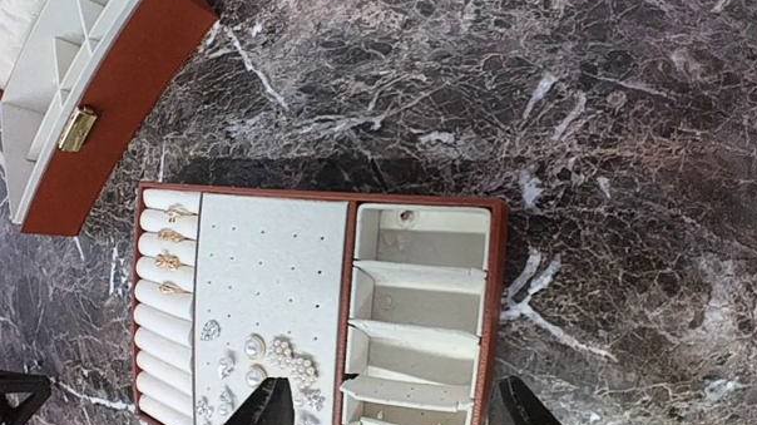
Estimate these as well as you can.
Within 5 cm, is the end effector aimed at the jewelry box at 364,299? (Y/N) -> Y.
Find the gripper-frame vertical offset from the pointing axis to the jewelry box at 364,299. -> 3.4 cm down.
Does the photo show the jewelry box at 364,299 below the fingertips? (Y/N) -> N.
